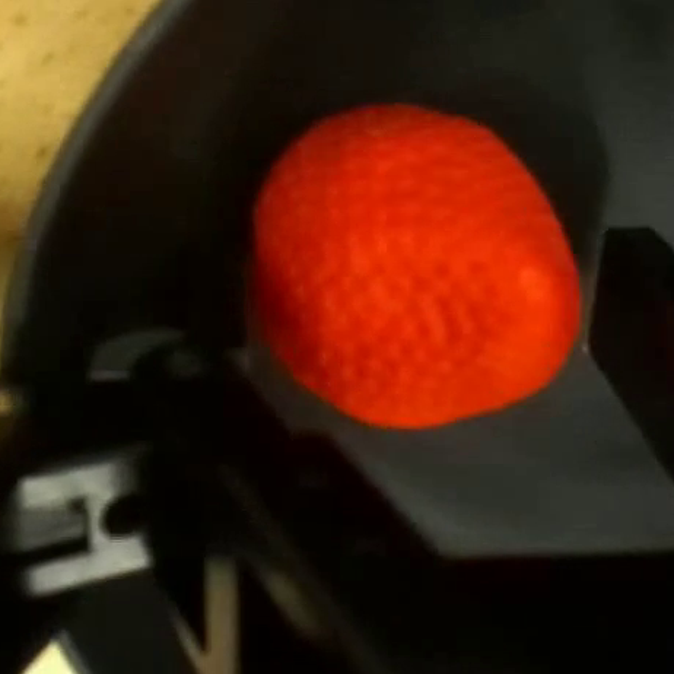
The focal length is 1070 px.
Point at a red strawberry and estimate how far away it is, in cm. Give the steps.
Position in the image: (409, 266)
Edge pixels: (415, 107), (415, 429)
Size in the image = 429 - 107 = 322 px
Real size ≈ 4.4 cm
Depth = focal length * real size / size in the image = 1070 * 4.4 / 322 = 14.6 cm
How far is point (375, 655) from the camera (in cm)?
7.4
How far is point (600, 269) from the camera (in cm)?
16.2
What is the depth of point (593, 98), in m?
0.163
